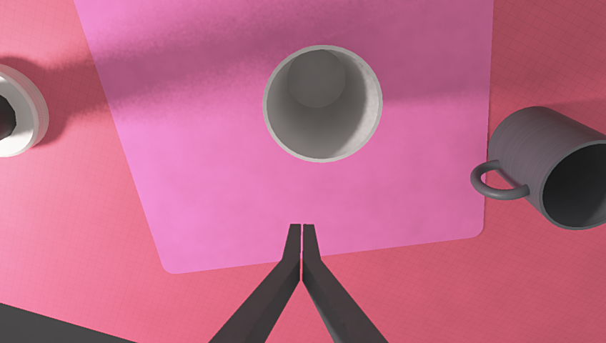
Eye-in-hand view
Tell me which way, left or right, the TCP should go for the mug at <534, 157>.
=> right
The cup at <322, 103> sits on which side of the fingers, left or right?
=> right
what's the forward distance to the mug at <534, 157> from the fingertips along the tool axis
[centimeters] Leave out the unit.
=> 19.8
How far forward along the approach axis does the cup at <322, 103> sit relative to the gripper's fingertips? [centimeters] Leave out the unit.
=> 26.8
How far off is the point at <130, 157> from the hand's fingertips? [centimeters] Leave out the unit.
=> 33.3
